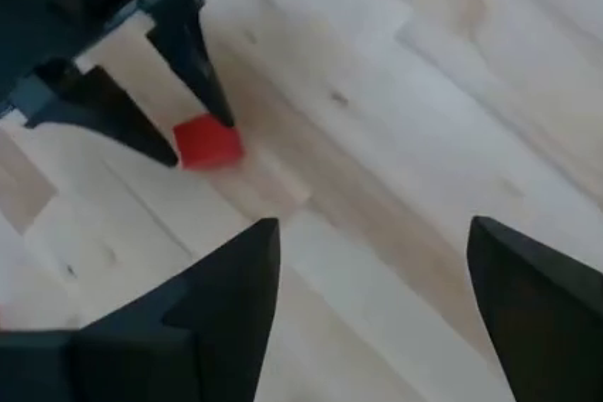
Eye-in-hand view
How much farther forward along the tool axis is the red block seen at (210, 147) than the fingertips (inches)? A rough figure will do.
about 7 inches
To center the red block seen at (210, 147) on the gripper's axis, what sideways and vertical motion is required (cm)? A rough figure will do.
left 9 centimetres and down 4 centimetres
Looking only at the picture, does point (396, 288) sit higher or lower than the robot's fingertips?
lower
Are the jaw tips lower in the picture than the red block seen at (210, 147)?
yes
